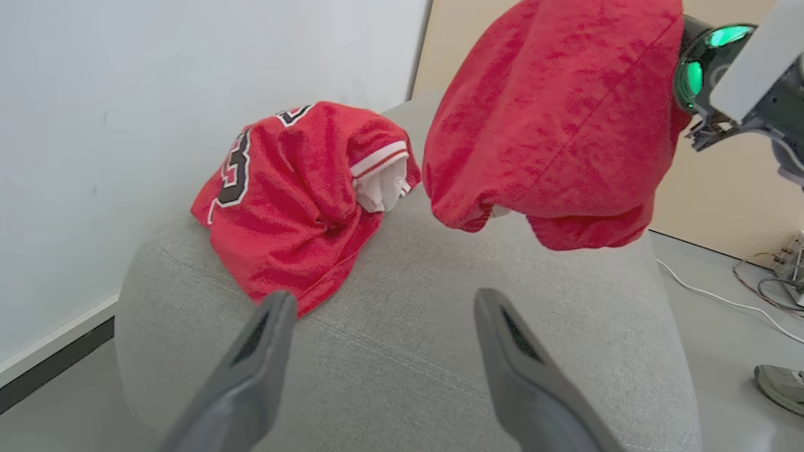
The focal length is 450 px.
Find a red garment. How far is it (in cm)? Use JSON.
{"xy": [558, 126], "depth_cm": 23.3}
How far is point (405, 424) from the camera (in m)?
0.34
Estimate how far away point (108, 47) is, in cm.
52.7
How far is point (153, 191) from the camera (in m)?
0.68
